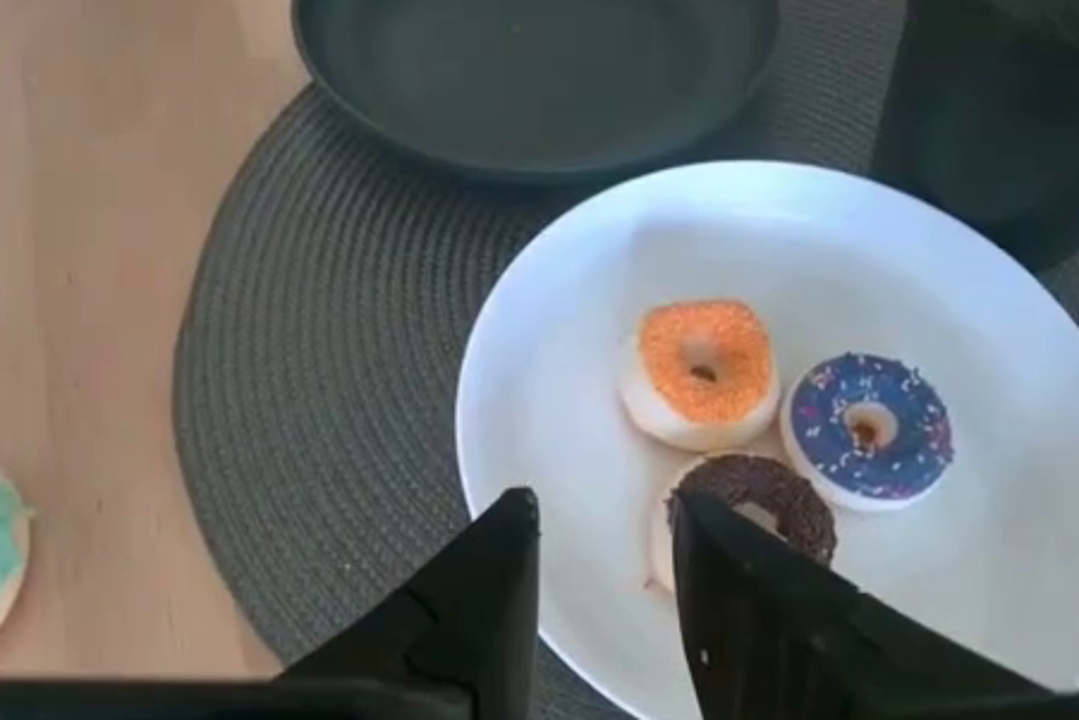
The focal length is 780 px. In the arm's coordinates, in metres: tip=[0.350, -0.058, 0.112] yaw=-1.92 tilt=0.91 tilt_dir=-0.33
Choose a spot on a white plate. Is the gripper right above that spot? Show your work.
White plate: pixel (1003, 563)
Spot straight below the gripper: (588, 688)
Offset right in the image ≈ 0.121 m
Offset up in the image ≈ 0.038 m
Image right, in the arm's axes = (cos(yaw), sin(yaw)) = (cos(-1.92), sin(-1.92)) = (-0.342, -0.940)
Image up, in the arm's axes = (-sin(yaw), cos(yaw)) = (0.940, -0.342)
Move = offset right * image right + offset up * image up = 0.121 * (-0.342, -0.940) + 0.038 * (0.940, -0.342) = (-0.006, -0.127) m
Goal = tip + move = (0.350, -0.058) + (-0.006, -0.127) = (0.344, -0.185) m
Length of the move = sqrt((-0.006)^2 + (-0.127)^2) = 0.127 m
Lined up (within 0.02 m)? 0.127 >= 0.02, so no
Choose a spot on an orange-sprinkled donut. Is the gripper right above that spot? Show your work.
Orange-sprinkled donut: pixel (699, 386)
Spot straight below the gripper: (588, 688)
Offset right in the image ≈ 0.034 m
Offset up in the image ≈ 0.084 m
Image right, in the arm's axes = (cos(yaw), sin(yaw)) = (cos(-1.92), sin(-1.92)) = (-0.342, -0.940)
Image up, in the arm's axes = (-sin(yaw), cos(yaw)) = (0.940, -0.342)
Move = offset right * image right + offset up * image up = 0.034 * (-0.342, -0.940) + 0.084 * (0.940, -0.342) = (0.067, -0.061) m
Goal = tip + move = (0.350, -0.058) + (0.067, -0.061) = (0.417, -0.119) m
Length of the move = sqrt(0.067^2 + (-0.061)^2) = 0.091 m
Lined up (within 0.02 m)? 0.091 >= 0.02, so no
